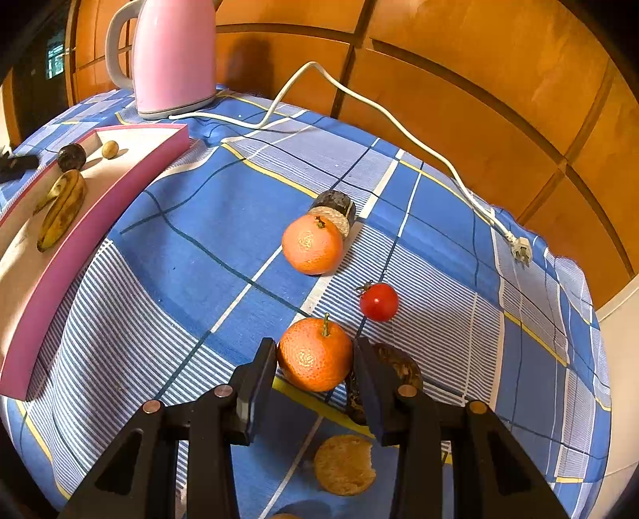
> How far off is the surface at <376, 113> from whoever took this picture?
12.7 inches
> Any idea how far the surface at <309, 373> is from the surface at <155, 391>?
3.4 inches
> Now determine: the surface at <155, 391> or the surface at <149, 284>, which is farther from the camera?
The surface at <149, 284>
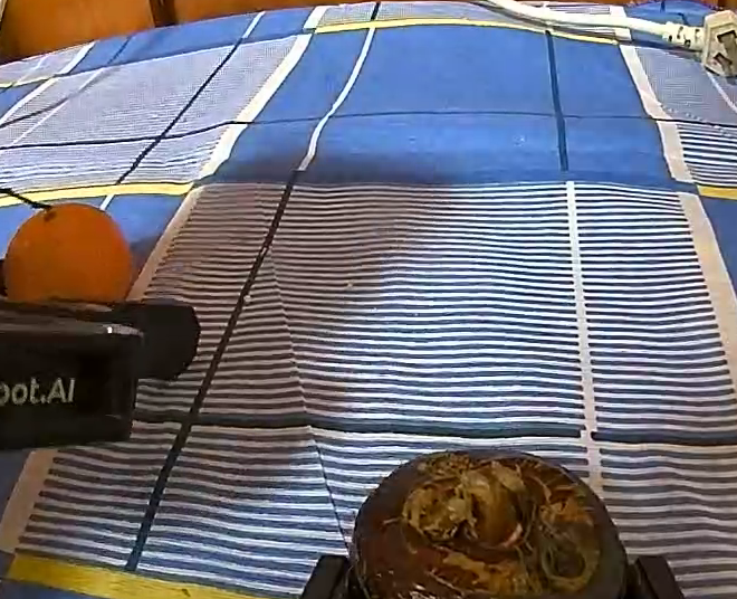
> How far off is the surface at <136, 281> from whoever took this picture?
8.3 inches
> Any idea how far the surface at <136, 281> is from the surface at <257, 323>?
2.0 inches
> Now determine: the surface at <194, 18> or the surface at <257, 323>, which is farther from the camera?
The surface at <194, 18>
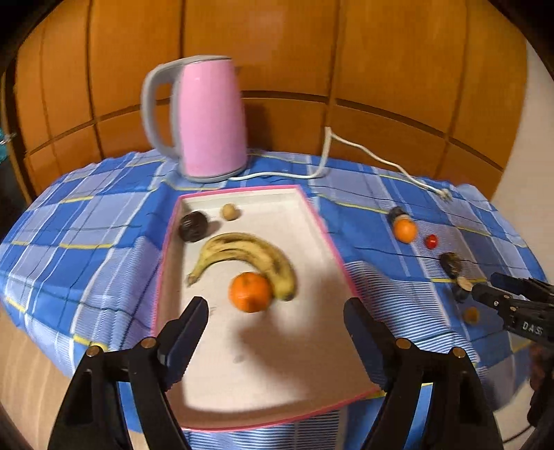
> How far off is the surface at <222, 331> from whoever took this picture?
7.3 inches
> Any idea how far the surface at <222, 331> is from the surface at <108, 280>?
6.8 inches
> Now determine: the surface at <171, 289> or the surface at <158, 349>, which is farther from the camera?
The surface at <171, 289>
